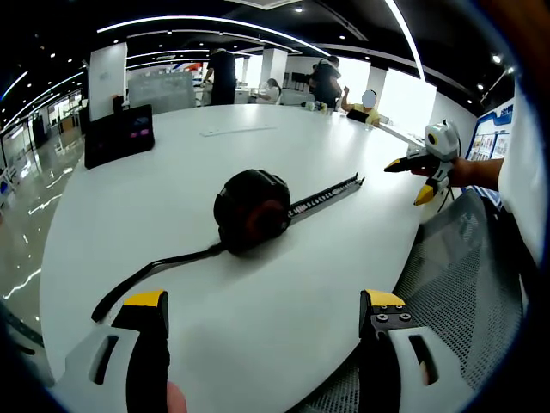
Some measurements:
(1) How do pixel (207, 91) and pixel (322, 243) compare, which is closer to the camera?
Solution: pixel (322, 243)
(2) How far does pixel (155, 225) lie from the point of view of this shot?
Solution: ~223 mm
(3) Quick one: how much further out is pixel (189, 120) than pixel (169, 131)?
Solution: ~138 mm
